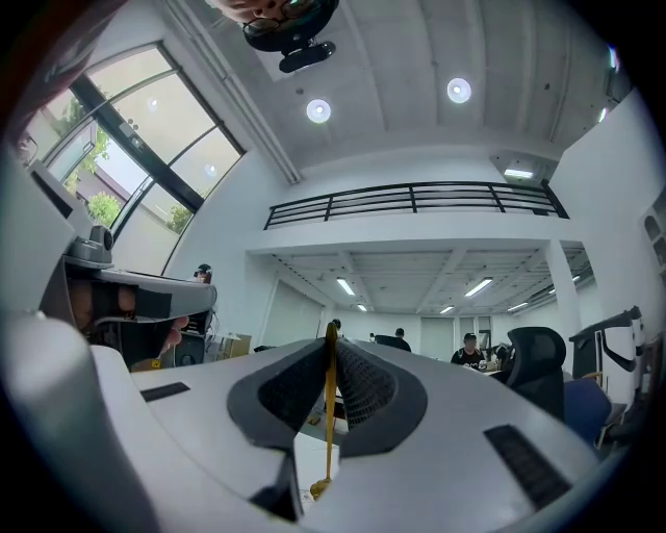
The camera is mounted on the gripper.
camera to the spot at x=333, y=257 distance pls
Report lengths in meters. Roughly 3.137m.
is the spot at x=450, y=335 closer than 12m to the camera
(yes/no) Yes.
